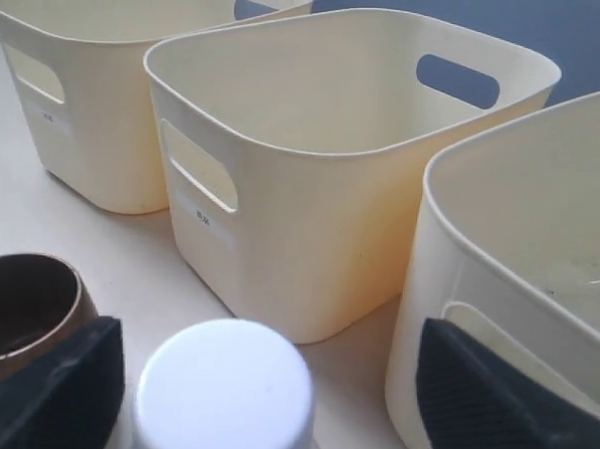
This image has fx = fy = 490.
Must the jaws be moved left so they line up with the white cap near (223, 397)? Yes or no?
yes
